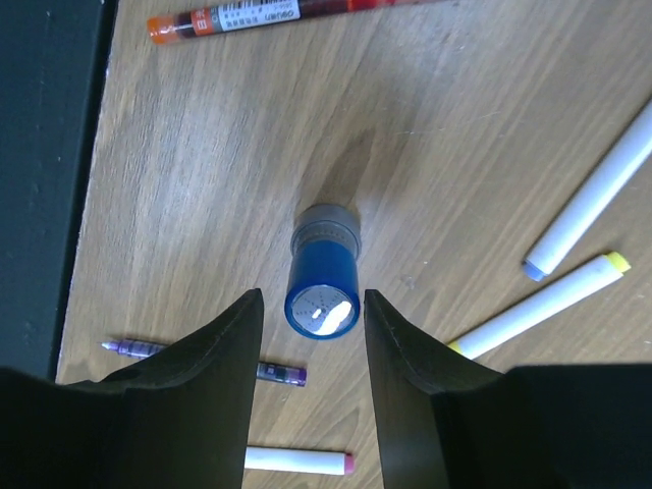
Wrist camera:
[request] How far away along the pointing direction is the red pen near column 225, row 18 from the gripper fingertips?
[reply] 79 mm
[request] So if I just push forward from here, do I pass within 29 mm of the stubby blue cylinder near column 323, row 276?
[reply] yes
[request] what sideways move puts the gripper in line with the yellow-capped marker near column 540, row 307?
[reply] right by 116 mm
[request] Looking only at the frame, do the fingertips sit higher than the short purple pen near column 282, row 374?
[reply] yes
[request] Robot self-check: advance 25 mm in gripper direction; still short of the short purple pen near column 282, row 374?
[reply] no
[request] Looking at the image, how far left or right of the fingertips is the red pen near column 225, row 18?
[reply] left by 32 mm
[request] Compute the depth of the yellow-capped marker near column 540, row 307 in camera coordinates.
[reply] 206 mm
